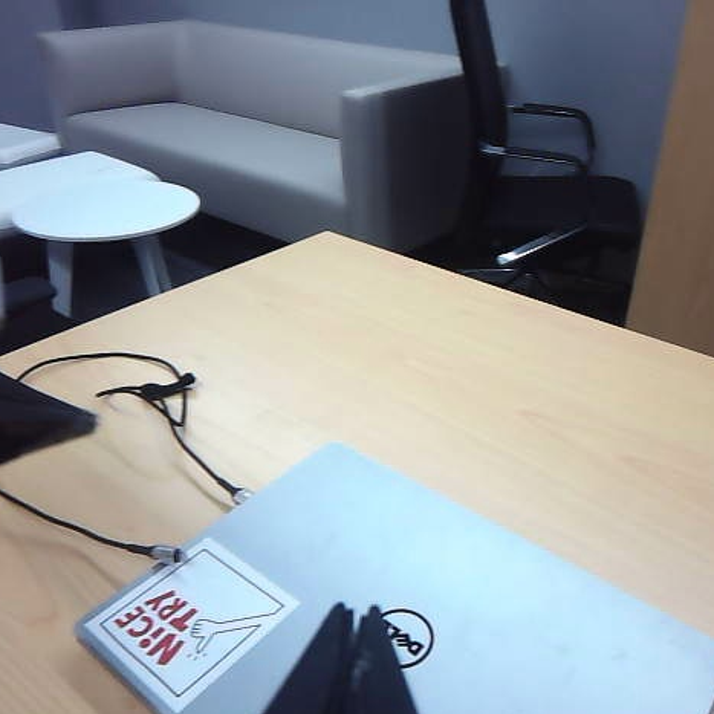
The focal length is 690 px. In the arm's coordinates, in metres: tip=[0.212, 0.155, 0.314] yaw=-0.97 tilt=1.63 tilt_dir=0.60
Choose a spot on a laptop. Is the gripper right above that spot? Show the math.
Laptop: pixel (508, 610)
Spot straight below the gripper: below the picture
Error right in the picture ≈ 0.071 m
Error up in the picture ≈ 0.243 m
Picture right, in the arm's axes = (cos(yaw), sin(yaw)) = (cos(-0.97), sin(-0.97)) = (0.565, -0.825)
Picture up, in the arm's axes = (-sin(yaw), cos(yaw)) = (0.825, 0.565)
Move = error right × picture right + error up × picture up = 0.071 × (0.565, -0.825) + 0.243 × (0.825, 0.565) = (0.241, 0.079) m
Target = tip + move = (0.212, 0.155) + (0.241, 0.079) = (0.453, 0.234) m
Length of the move = √(0.241² + 0.079²) = 0.254 m
Lined up (within 0.02 m)? 0.254 ≥ 0.02, so no
